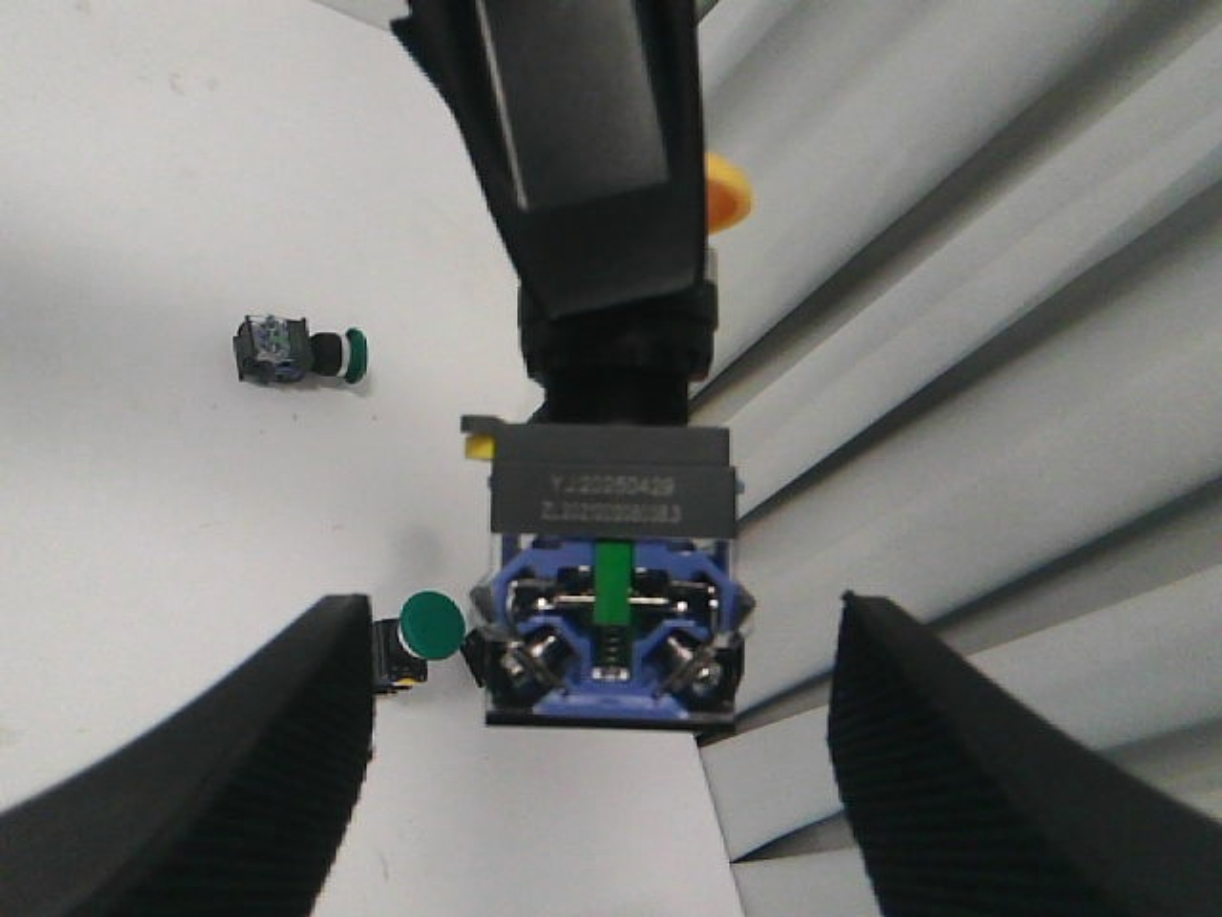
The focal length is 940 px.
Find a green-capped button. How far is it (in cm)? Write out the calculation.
Position in the image: (430, 621)
Edge pixels: (432, 591), (432, 658)
Apparent span = 658 - 591 = 67 px
Physical span ≈ 3.7 cm
Distance = focal length * physical span / apparent span = 940 * 3.7 / 67 = 51.9 cm
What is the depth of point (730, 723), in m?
0.13
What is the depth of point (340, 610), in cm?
10.6
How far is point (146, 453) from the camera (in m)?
0.54
